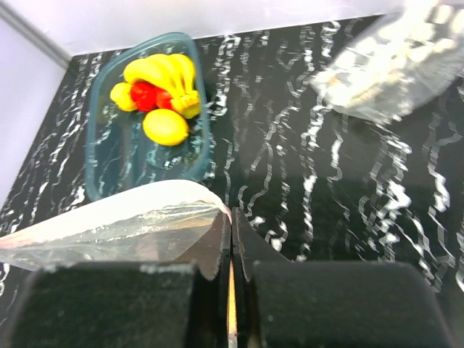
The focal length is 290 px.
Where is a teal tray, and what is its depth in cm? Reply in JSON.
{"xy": [125, 161], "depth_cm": 60.2}
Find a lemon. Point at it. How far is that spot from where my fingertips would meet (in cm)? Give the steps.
Where the fingertips would meet: at (231, 214), depth ≈ 14.9 cm
Lemon: at (164, 126), depth ≈ 51.4 cm
Ahead = object depth - fingertip depth = 51.4 - 14.9 = 36.5 cm
Right of the fingertips ≈ -12.5 cm
Down from the fingertips ≈ -11.1 cm
Total distance = √(ahead² + right² + down²) = √(36.5² + (-12.5)² + (-11.1)²) = 40.1 cm
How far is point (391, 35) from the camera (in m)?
0.46
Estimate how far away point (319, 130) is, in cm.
48.0
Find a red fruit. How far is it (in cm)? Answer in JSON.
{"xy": [142, 90], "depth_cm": 57.1}
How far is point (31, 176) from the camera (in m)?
0.69
